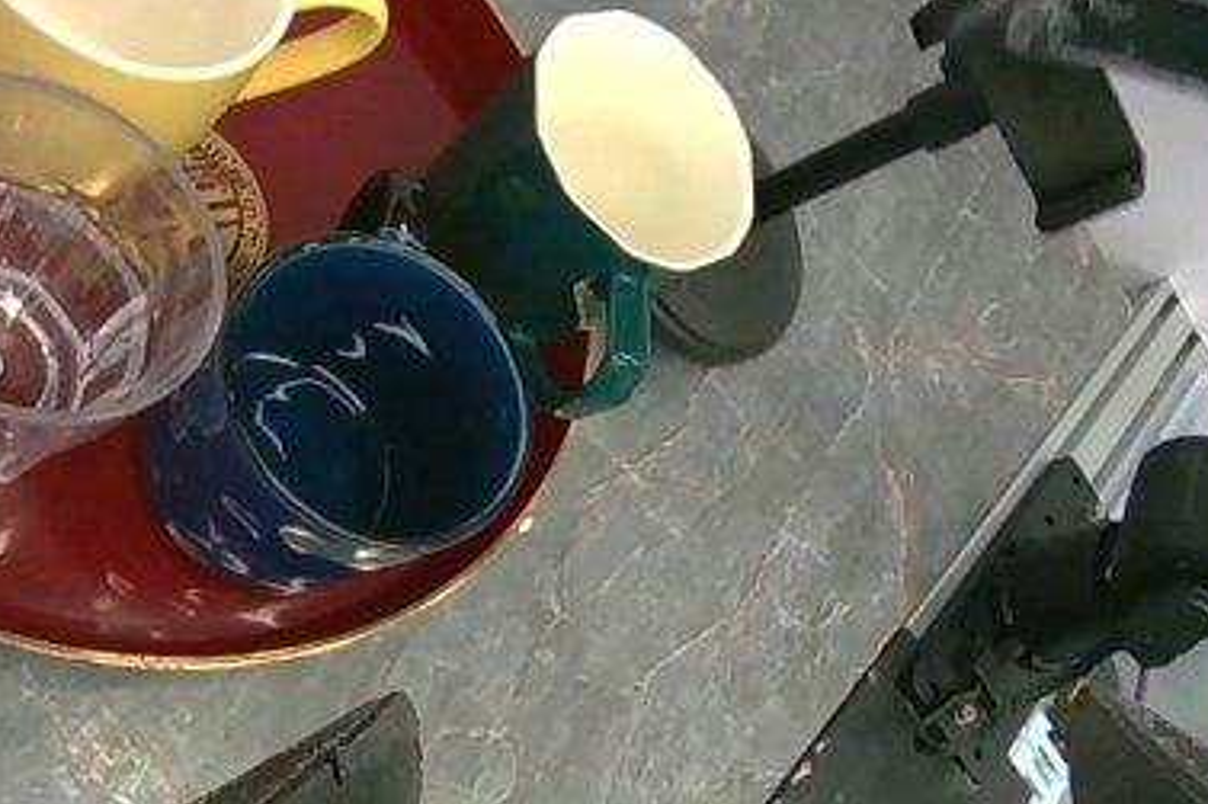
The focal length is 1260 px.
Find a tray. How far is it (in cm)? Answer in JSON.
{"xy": [56, 565], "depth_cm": 34.9}
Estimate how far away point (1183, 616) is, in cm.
53.1
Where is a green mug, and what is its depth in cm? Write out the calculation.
Position in the image: (597, 184)
Edge pixels: (485, 111), (672, 276)
Apparent span = √((672 - 485)² + (276 - 111)²) = 249 px
Actual span ≈ 7.3 cm
Distance from the camera = focal length · actual span / apparent span = 1260 · 7.3 / 249 = 36.9 cm
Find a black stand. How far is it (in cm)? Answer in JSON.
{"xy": [1068, 136], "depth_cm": 38.8}
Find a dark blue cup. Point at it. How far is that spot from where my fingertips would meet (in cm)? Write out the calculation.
Where the fingertips would meet: at (741, 714), depth ≈ 14.9 cm
Dark blue cup: at (347, 430), depth ≈ 40.8 cm
Ahead = object depth - fingertip depth = 40.8 - 14.9 = 25.9 cm
Right of the fingertips ≈ -13.1 cm
Down from the fingertips ≈ -5.9 cm
Total distance = √(ahead² + right² + down²) = √(25.9² + (-13.1)² + (-5.9)²) = 29.6 cm
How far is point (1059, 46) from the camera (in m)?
0.355
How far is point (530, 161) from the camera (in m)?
0.358
